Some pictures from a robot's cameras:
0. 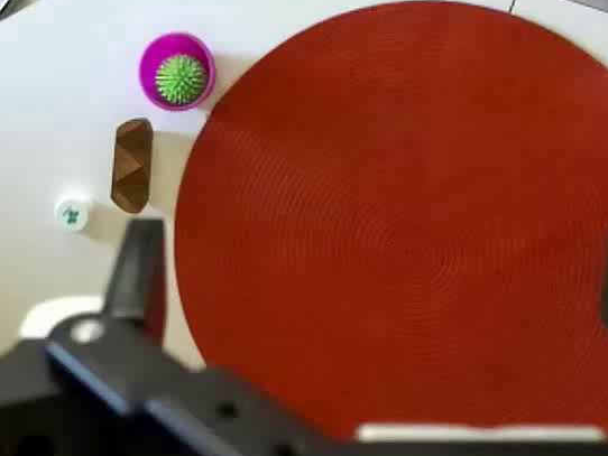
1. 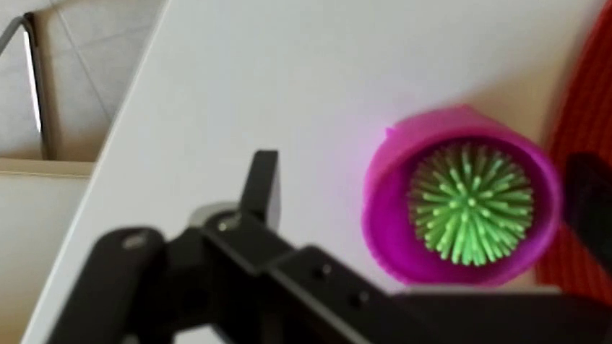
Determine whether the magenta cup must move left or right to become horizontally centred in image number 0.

Right

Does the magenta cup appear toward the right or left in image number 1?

Right

